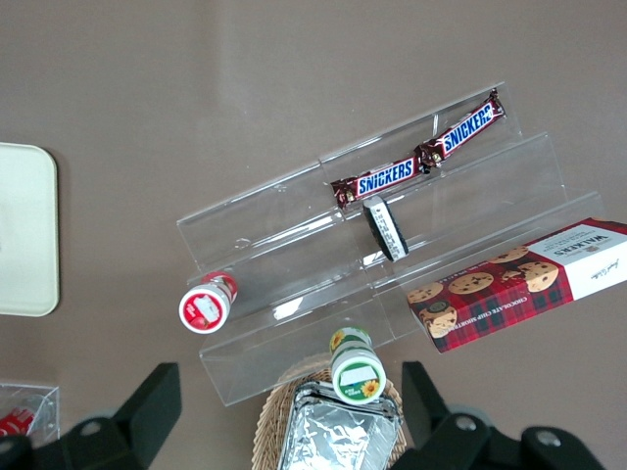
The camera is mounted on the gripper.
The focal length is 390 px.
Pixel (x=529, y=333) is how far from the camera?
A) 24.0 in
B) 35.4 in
A)

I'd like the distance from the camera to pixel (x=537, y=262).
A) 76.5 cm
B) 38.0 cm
B)

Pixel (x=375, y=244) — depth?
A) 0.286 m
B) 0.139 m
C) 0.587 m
C)

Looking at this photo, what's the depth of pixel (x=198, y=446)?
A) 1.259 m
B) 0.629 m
B)

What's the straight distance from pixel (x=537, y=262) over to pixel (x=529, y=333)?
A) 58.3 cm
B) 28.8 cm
B)

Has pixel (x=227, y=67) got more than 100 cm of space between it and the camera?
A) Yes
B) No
B)

